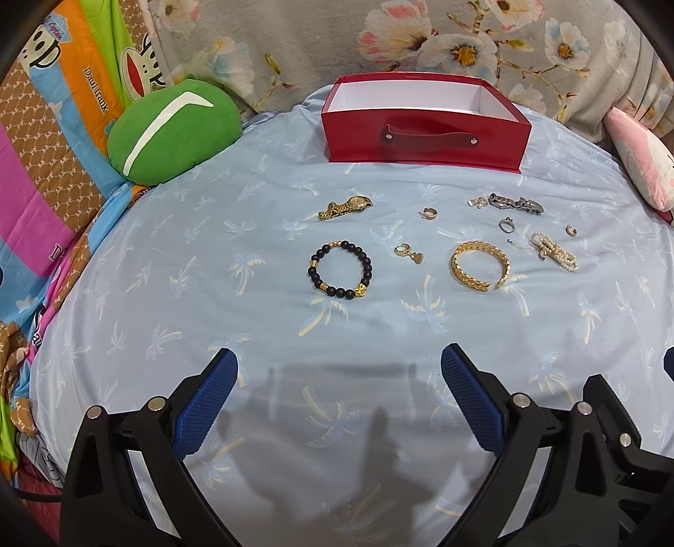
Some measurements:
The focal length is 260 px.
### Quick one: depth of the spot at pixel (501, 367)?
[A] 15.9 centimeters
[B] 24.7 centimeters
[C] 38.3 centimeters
A

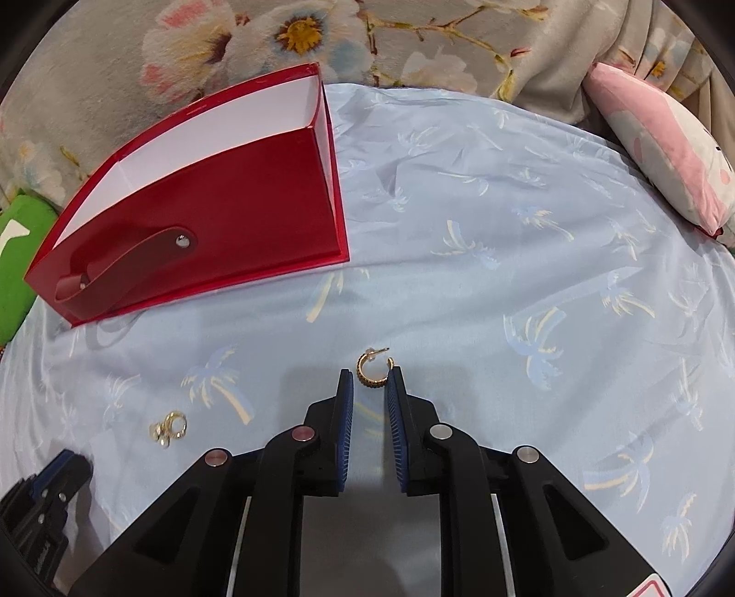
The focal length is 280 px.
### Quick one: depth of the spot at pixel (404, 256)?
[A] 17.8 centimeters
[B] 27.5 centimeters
A

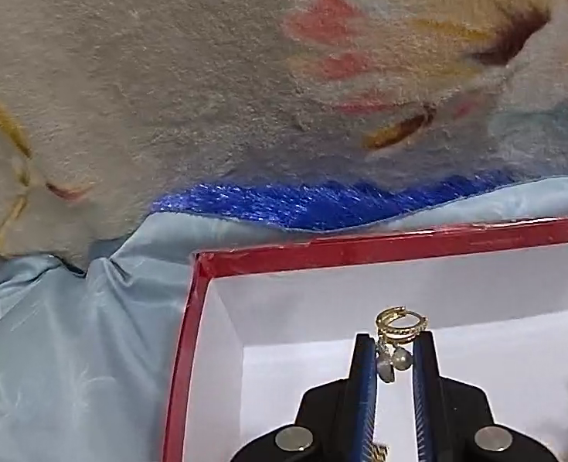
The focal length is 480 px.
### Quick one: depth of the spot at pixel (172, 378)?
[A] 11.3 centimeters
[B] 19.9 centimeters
B

